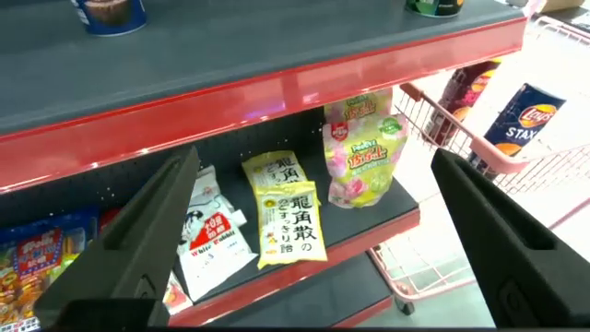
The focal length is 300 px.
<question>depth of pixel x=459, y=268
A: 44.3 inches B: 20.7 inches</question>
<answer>A</answer>
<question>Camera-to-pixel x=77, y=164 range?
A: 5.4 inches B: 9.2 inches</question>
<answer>B</answer>
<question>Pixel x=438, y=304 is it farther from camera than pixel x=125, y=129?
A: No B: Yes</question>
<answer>B</answer>
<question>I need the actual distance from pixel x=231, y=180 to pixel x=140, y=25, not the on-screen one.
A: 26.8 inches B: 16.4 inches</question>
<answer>B</answer>
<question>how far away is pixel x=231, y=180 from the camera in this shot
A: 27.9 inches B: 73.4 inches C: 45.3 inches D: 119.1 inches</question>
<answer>A</answer>
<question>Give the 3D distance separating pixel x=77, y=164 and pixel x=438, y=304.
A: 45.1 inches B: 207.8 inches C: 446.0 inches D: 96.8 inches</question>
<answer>A</answer>
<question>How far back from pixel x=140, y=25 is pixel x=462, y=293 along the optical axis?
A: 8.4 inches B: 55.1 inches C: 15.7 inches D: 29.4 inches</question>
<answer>D</answer>
